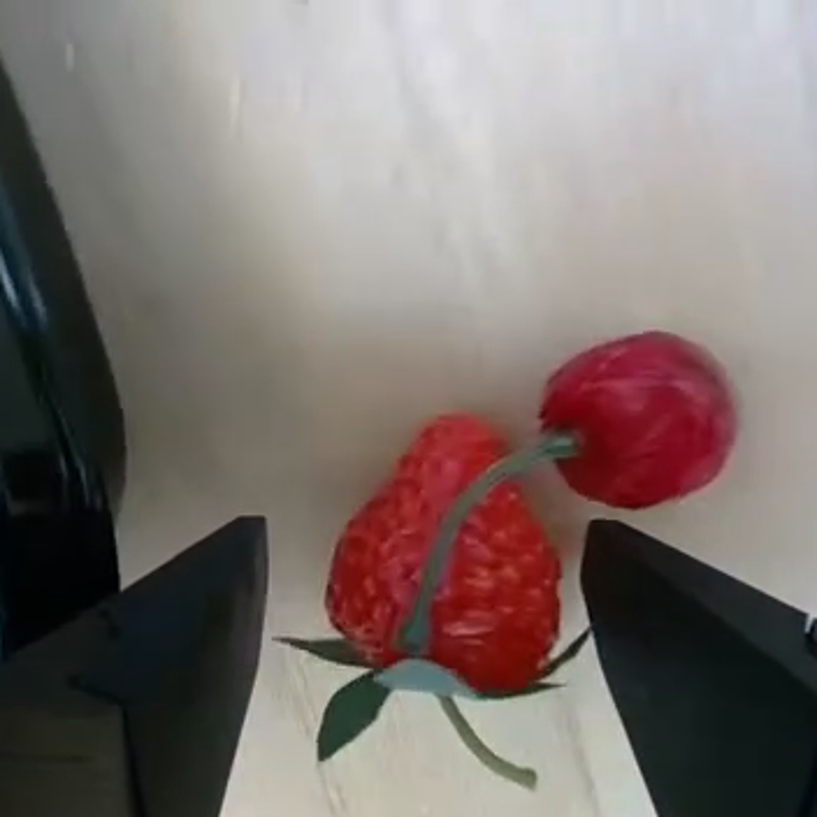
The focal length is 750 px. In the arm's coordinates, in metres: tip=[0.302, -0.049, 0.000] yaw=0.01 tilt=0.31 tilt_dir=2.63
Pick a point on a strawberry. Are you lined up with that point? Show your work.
Strawberry: at (446, 558)
Going straight down, the gripper lands at: (421, 557)
Error right in the image ~ 0.006 m
Error up in the image ~ 0.006 m
Image right, in the arm's axes = (cos(yaw), sin(yaw)) = (cos(0.01), sin(0.01)) = (1.000, 0.010)
Image up, in the arm's axes = (-sin(yaw), cos(yaw)) = (-0.010, 1.000)
Move = error right * image right + error up * image up = 0.006 * (1.000, 0.010) + 0.006 * (-0.010, 1.000) = (0.006, 0.006) m
New position = tip + move = (0.302, -0.049) + (0.006, 0.006) = (0.308, -0.043) m
Distance to move = sqrt(0.006**2 + 0.006**2) = 0.008 m
Lined up (within 0.02 m)? 0.008 < 0.02, so yes
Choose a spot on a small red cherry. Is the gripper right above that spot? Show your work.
Small red cherry: at (641, 418)
Going straight down, the gripper lands at: (421, 557)
Error right in the image ~ 0.028 m
Error up in the image ~ 0.024 m
Image right, in the arm's axes = (cos(yaw), sin(yaw)) = (cos(0.01), sin(0.01)) = (1.000, 0.010)
Image up, in the arm's axes = (-sin(yaw), cos(yaw)) = (-0.010, 1.000)
Move = error right * image right + error up * image up = 0.028 * (1.000, 0.010) + 0.024 * (-0.010, 1.000) = (0.028, 0.024) m
New position = tip + move = (0.302, -0.049) + (0.028, 0.024) = (0.330, -0.025) m
Distance to move = sqrt(0.028**2 + 0.024**2) = 0.037 m
Lined up (within 0.02 m)? 0.037 >= 0.02, so no
